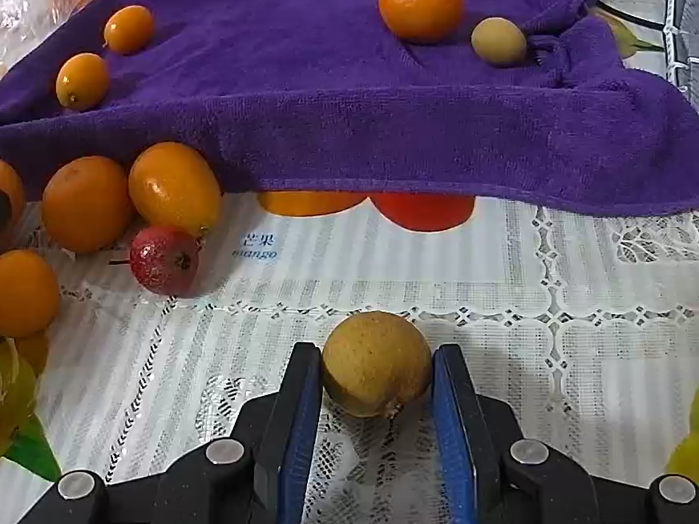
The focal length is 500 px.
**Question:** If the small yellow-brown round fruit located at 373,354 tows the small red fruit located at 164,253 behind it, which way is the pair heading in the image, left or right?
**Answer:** right

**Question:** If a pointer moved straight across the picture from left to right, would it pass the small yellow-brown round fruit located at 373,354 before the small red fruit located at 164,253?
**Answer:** no

